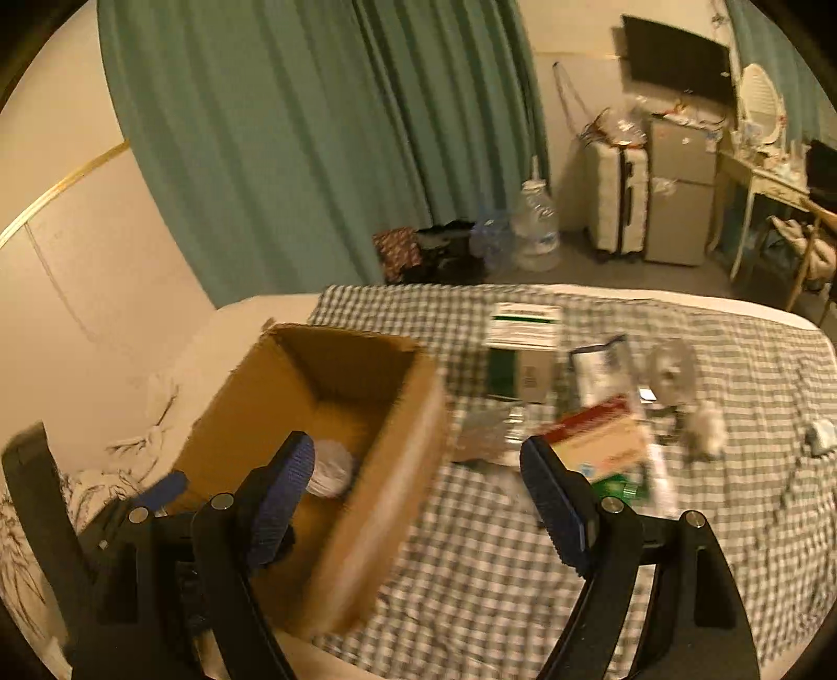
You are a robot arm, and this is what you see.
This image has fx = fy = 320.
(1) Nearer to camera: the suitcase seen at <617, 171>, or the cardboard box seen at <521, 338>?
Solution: cardboard box
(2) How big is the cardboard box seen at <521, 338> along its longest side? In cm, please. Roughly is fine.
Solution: 11
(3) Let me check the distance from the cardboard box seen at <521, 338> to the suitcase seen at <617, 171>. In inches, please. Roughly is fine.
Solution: 56
